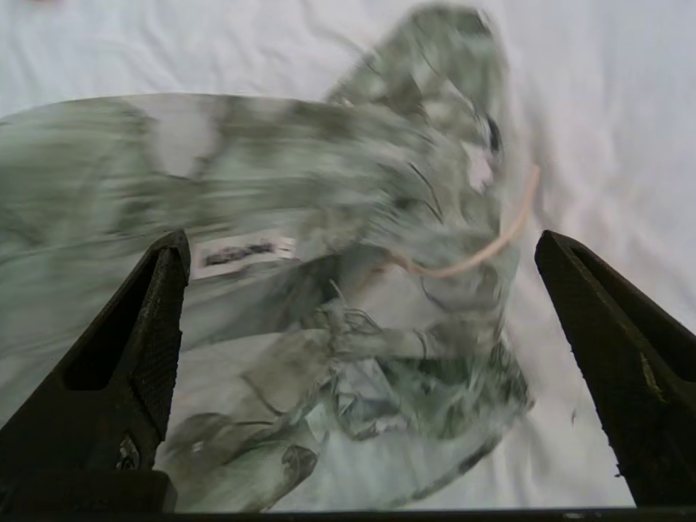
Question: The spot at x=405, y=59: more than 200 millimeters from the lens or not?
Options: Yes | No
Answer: Yes

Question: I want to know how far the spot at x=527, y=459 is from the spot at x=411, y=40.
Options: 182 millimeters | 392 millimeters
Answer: 392 millimeters

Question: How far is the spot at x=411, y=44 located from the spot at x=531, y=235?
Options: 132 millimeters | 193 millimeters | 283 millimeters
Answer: 193 millimeters

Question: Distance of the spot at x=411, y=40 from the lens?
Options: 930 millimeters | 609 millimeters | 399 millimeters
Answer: 399 millimeters

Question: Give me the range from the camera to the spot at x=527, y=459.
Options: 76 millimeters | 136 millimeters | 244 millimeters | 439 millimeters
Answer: 439 millimeters

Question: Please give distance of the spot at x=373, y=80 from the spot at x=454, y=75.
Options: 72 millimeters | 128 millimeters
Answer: 72 millimeters

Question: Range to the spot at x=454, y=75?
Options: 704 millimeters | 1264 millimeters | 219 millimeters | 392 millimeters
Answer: 392 millimeters

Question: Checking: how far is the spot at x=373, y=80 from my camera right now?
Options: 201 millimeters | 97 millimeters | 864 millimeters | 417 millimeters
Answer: 417 millimeters

